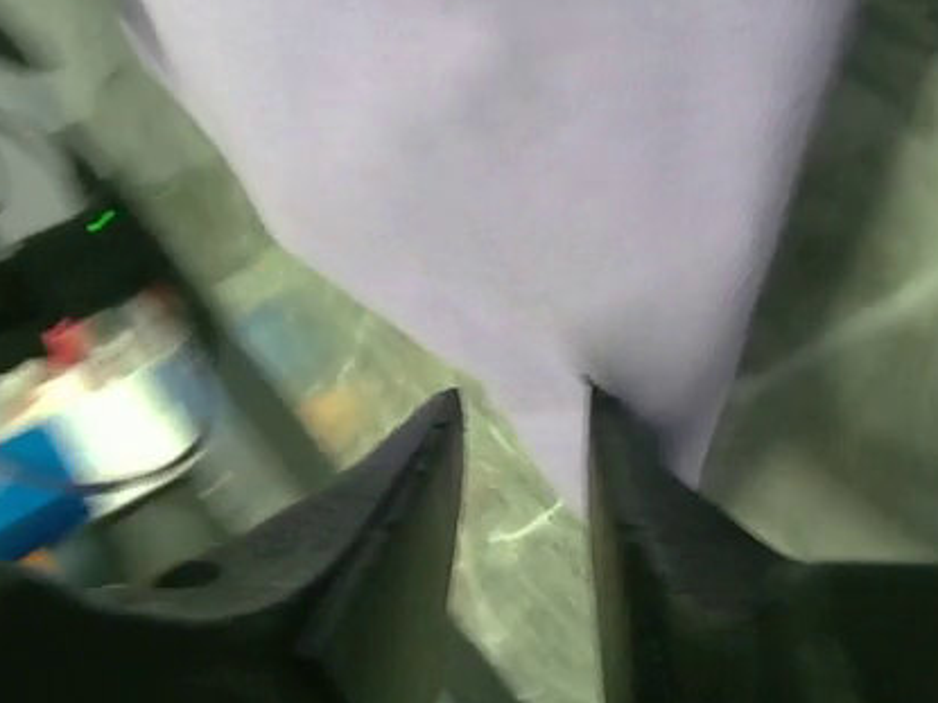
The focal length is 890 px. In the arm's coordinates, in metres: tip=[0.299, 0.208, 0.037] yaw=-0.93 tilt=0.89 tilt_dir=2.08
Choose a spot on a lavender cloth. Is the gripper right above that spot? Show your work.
Lavender cloth: pixel (498, 23)
Spot straight below the gripper: (613, 356)
Offset right in the image ≈ -0.028 m
Offset up in the image ≈ 0.052 m
Image right, in the arm's axes = (cos(yaw), sin(yaw)) = (cos(-0.93), sin(-0.93)) = (0.598, -0.802)
Image up, in the arm's axes = (-sin(yaw), cos(yaw)) = (0.802, 0.598)
Move = offset right × image right + offset up × image up = -0.028 × (0.598, -0.802) + 0.052 × (0.802, 0.598) = (0.025, 0.054) m
Goal = tip + move = (0.299, 0.208) + (0.025, 0.054) = (0.324, 0.262) m
Distance to move = √(0.025² + 0.054²) = 0.060 m
Lined up (within 0.02 m)? 0.060 ≥ 0.02, so no
